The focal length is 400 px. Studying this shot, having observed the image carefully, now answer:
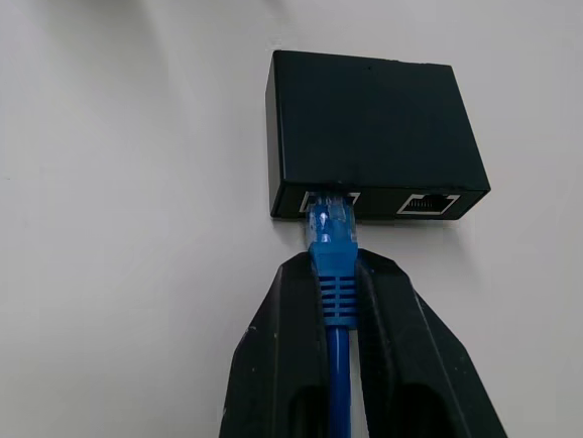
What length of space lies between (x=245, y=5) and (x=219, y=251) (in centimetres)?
10.4

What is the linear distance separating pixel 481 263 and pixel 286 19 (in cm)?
11.6

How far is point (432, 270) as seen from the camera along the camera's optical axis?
4.61 inches

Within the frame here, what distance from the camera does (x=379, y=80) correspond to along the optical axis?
112 mm

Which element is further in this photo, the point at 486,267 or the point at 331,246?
the point at 486,267

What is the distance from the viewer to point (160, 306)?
0.317 feet

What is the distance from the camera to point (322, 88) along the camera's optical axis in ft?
0.348

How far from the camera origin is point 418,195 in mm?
104

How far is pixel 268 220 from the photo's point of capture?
11.3 centimetres

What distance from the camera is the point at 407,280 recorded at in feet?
0.250

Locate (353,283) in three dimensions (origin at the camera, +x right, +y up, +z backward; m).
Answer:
(0.014, -0.014, -0.087)

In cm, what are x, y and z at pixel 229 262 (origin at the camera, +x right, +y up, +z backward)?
(-1.6, -1.2, -10.6)

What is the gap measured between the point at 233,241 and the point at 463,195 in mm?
63

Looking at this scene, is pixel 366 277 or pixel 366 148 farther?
pixel 366 148

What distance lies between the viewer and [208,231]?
0.354 ft

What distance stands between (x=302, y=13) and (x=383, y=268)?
12.4 centimetres

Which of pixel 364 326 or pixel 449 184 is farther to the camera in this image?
pixel 449 184

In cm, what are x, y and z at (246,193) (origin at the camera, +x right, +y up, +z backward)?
(-1.3, 0.7, -11.6)

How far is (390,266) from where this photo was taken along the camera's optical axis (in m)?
0.083

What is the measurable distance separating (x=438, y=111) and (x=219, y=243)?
0.234ft

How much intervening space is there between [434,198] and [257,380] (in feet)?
0.234
